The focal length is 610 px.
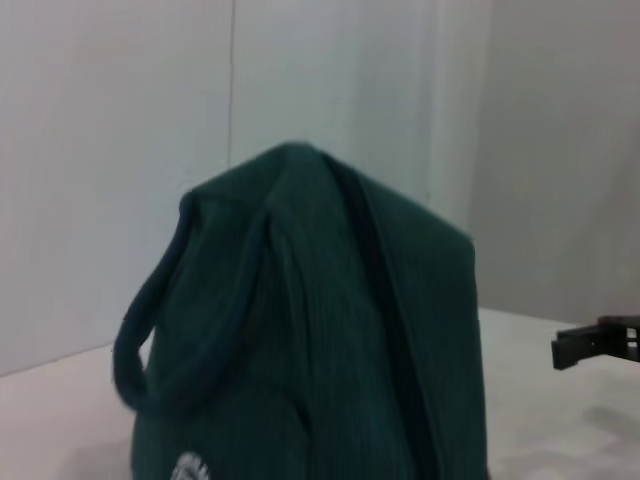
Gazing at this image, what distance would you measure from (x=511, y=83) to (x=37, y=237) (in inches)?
48.51

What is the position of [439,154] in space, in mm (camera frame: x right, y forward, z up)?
(263, 1279, 185)

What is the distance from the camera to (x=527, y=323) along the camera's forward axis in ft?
2.553

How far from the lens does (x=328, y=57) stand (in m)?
0.868

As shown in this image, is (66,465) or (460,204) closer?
(66,465)

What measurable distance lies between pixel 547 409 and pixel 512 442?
8.0 centimetres

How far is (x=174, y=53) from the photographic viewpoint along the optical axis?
62.2 centimetres

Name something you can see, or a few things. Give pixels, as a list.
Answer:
- round white logo [186, 469]

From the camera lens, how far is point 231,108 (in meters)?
0.708

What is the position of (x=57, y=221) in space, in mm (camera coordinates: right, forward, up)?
(-224, 536, 18)

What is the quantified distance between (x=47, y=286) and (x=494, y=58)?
1.243 m

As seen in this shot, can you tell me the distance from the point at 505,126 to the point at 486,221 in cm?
23.2

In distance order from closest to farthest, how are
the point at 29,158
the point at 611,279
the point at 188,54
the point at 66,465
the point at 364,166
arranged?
the point at 66,465 → the point at 29,158 → the point at 188,54 → the point at 364,166 → the point at 611,279

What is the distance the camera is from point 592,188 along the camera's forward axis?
140.8cm

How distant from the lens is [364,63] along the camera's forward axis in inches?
37.75

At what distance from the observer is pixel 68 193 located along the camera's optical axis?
0.541m

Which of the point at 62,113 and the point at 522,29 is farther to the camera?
the point at 522,29

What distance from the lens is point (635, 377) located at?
0.589 metres
